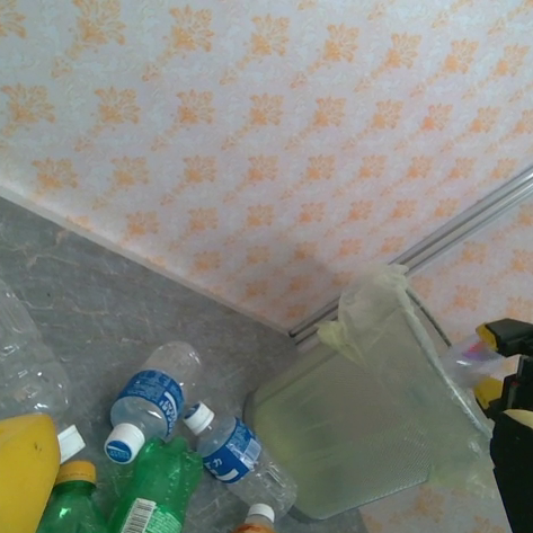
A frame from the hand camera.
Seen from the wrist camera, if the arm fetches the orange cap at (77,470) and brings it back to the gripper's starting point, is the trip out a move to the left?
A: no
B: yes

B

If the green bottle at (150,512) swapped spots with whatever lies at the centre of the frame, would the green bottle at (150,512) head left or right?
A: right
B: left

A

Which gripper side, right or left, should face away from the orange cap at (77,470) for a sideways push, as the camera sees it?
A: left
B: right

B

